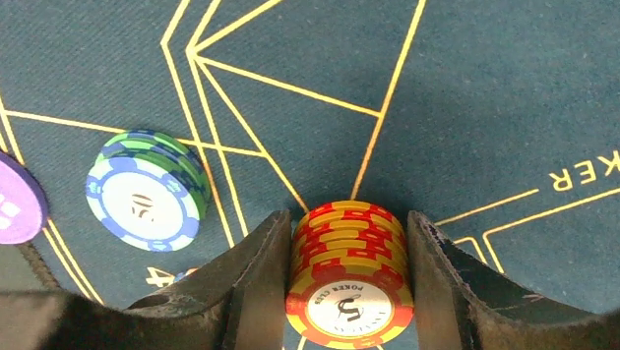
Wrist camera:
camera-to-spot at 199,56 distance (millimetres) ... 131
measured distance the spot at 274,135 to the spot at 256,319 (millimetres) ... 66
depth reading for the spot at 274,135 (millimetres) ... 140
